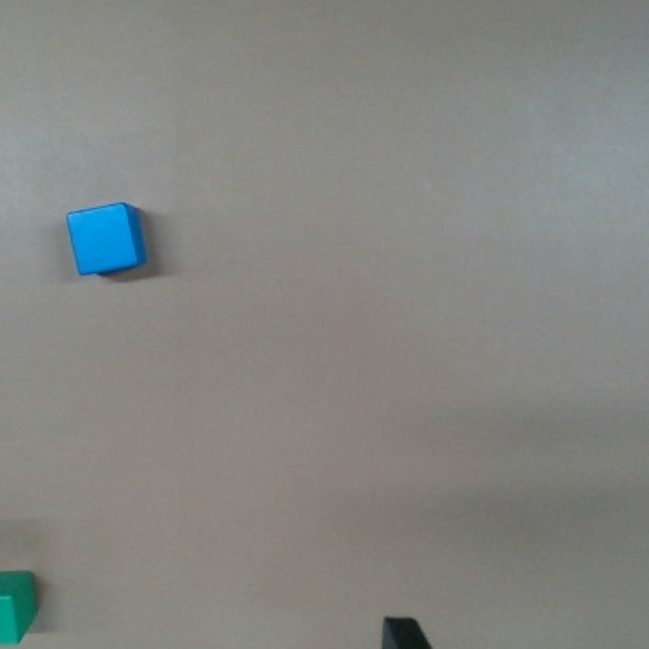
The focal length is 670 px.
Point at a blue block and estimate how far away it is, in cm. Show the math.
Pixel: (106, 236)
Opposite edges: (73, 245), (141, 231)
Size in pixels = sqrt((141 - 73)**2 + (245 - 231)**2) = 69 px
True size ~ 5.5 cm
Distance from the camera = focal length * true size / size in pixels = 670 * 5.5 / 69 = 53.4 cm
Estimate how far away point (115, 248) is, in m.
0.53
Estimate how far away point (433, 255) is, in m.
0.56
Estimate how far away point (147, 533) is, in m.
0.62
